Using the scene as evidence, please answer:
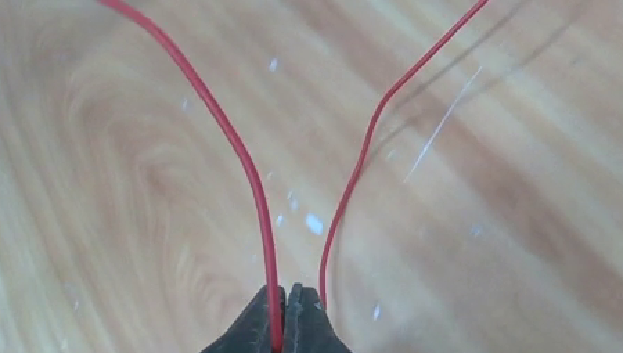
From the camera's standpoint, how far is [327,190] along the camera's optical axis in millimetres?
209

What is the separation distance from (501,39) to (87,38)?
7.27 inches

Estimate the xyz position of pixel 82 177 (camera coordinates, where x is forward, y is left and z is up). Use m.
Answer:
(0.250, 0.097, -0.001)

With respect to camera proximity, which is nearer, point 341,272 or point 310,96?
point 341,272

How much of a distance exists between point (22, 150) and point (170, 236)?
0.095 m

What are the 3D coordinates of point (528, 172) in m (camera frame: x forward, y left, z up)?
(0.188, -0.068, 0.001)

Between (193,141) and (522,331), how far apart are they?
14.0 centimetres

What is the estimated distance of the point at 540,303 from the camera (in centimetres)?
17.2

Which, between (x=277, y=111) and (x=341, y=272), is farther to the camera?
(x=277, y=111)

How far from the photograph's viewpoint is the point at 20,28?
0.300 metres

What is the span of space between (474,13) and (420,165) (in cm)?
6.0

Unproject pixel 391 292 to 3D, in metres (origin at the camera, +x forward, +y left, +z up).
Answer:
(0.188, -0.025, -0.037)

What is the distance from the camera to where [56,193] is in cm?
25.1

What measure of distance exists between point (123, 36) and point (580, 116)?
0.194 meters

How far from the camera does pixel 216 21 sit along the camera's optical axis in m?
0.258

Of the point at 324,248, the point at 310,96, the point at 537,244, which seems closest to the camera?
the point at 537,244

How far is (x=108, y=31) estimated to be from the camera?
27.8cm

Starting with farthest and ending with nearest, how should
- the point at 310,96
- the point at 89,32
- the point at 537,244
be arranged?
the point at 89,32
the point at 310,96
the point at 537,244

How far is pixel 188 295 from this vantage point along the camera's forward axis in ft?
0.692

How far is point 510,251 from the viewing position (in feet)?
0.593

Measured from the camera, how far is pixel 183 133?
24.1 centimetres

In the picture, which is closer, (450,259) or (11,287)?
(450,259)

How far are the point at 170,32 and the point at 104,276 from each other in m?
0.109
